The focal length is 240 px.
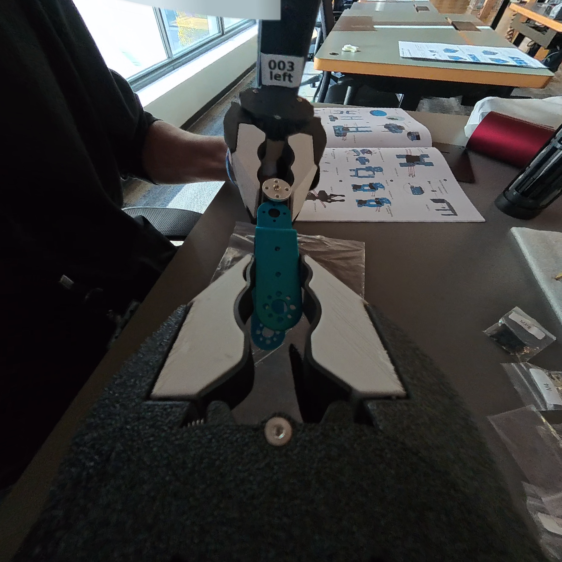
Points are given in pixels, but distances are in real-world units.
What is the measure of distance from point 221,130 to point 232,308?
2.64 metres

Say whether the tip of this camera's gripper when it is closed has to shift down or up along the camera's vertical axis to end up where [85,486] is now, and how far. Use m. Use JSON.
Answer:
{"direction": "down", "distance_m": 0.056}

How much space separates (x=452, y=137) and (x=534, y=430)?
0.53 meters

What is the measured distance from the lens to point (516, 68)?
30.24 inches

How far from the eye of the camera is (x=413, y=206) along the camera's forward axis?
0.36 metres

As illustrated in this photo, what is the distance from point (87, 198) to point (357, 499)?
32.9cm

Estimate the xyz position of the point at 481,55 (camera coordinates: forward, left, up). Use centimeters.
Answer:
(85.8, -72.9, 82.1)

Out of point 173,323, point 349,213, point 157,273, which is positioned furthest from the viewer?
point 349,213

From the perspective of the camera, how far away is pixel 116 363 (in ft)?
0.73

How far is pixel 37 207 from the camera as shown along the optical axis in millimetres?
214

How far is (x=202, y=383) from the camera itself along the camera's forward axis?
65 millimetres

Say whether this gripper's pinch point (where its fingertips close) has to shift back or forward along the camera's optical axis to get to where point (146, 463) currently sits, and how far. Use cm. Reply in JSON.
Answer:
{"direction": "back", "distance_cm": 10.6}

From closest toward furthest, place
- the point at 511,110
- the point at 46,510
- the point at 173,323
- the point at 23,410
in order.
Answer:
the point at 46,510 < the point at 173,323 < the point at 23,410 < the point at 511,110

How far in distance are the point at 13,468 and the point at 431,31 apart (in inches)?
74.54

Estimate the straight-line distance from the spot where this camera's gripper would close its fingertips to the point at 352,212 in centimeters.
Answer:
24.0

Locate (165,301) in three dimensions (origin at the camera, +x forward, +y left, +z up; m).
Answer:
(0.261, 0.128, -0.023)

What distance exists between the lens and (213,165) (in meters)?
0.34

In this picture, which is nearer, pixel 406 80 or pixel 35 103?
pixel 35 103

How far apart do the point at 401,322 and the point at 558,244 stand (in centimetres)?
25.6

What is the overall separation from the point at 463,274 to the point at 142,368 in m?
0.34

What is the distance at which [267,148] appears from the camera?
23.7cm

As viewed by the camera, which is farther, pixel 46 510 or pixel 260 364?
pixel 260 364

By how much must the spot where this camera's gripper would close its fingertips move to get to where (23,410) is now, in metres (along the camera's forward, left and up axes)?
(0.070, 0.241, -0.137)

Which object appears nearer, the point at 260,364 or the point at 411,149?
the point at 260,364

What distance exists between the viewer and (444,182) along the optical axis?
0.39 meters

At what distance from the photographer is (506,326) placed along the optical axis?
0.785 ft

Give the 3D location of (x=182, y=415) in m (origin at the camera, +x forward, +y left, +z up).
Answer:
(0.058, 0.024, -0.033)
